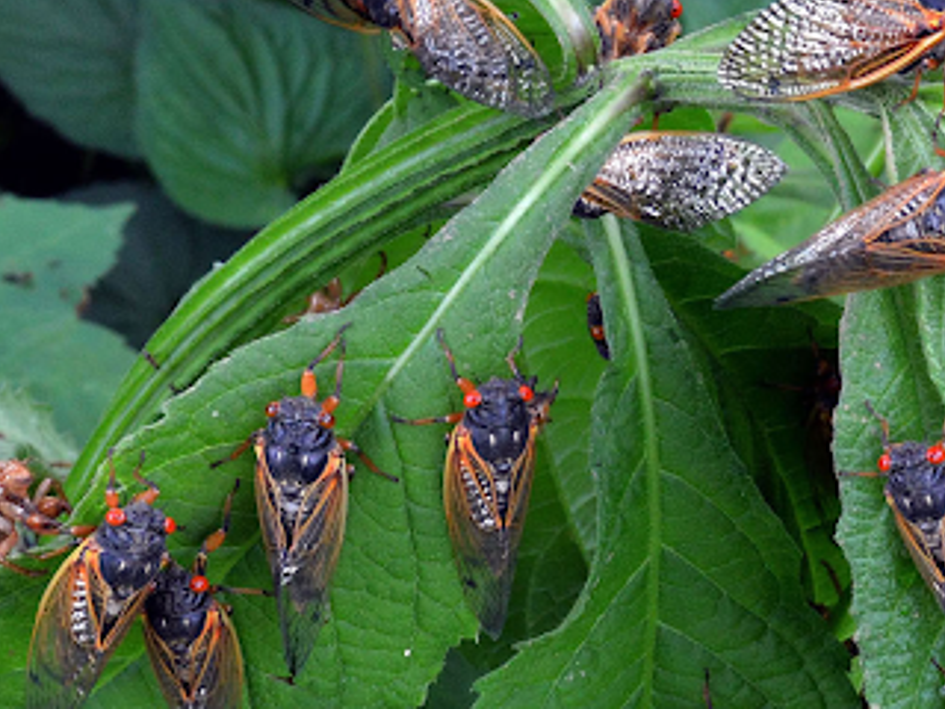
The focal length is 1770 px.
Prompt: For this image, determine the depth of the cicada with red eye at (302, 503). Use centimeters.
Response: 19.2

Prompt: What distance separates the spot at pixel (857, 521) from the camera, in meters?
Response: 0.192

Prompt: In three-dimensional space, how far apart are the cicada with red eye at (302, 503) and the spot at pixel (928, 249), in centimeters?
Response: 7.3

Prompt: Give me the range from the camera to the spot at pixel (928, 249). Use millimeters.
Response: 191

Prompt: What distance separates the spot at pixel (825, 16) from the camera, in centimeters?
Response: 20.1

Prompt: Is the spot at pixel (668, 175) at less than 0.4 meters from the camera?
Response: Yes.

